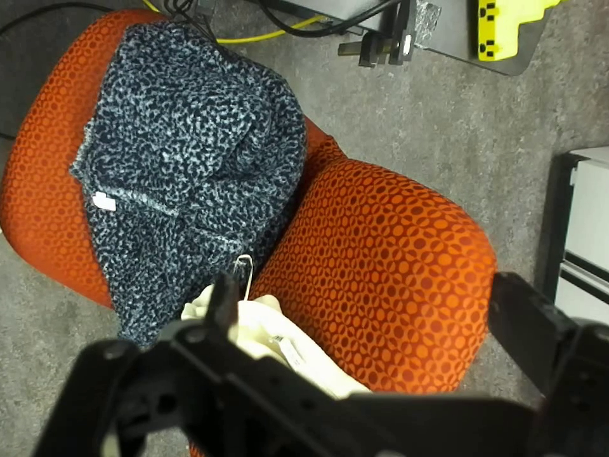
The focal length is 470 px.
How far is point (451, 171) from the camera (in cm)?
145.3
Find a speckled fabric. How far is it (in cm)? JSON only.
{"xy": [200, 133], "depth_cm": 67.4}
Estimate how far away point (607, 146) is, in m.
1.476
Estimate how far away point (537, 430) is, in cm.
7.6
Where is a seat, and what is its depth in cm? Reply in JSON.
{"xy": [42, 181], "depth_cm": 80.5}
